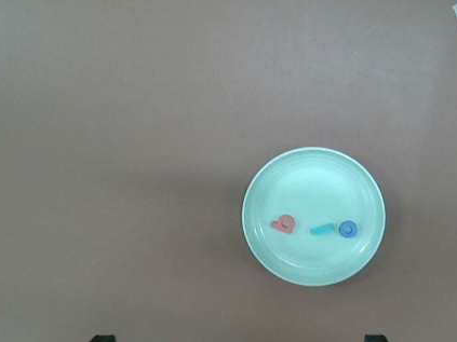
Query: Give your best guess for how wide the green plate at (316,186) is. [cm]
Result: 19.8 cm
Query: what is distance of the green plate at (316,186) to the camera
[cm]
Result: 59.5 cm
